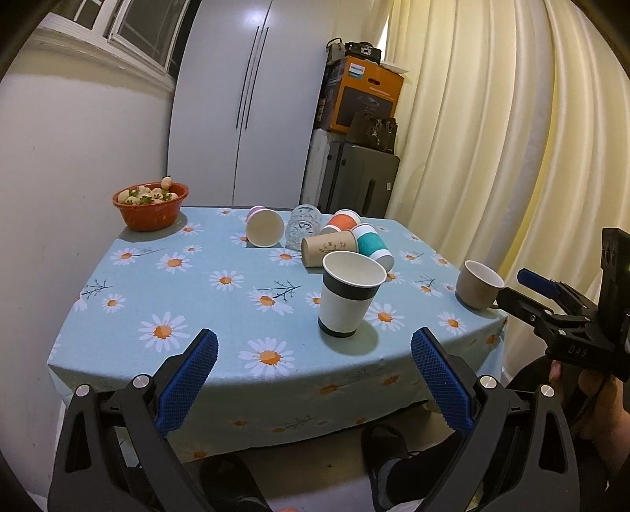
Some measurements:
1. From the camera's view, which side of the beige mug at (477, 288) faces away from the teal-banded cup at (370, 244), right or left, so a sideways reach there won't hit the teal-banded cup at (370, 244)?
right
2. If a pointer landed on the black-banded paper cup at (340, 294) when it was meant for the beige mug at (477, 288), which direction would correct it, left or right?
right
